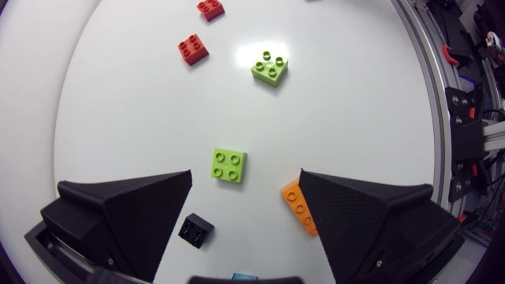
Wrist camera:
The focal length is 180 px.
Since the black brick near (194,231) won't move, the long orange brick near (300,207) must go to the left in the image to meet it.
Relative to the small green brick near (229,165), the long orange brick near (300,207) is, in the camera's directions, 71 mm right, 40 mm down and 19 mm back.
